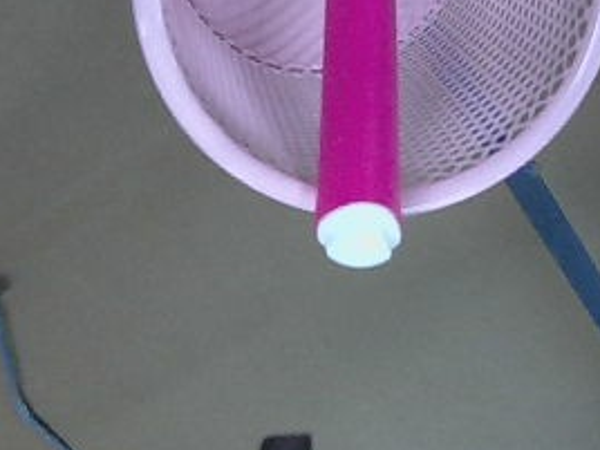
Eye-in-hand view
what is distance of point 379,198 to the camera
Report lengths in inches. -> Around 7.1 inches.
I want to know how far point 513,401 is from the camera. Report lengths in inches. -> Roughly 13.4 inches from the viewpoint.
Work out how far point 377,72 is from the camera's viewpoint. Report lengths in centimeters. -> Depth: 19.7 centimeters.
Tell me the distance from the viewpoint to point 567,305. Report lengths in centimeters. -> 33.0 centimeters, roughly.
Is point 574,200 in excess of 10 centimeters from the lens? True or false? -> true
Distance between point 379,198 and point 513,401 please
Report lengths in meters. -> The distance is about 0.181 meters.
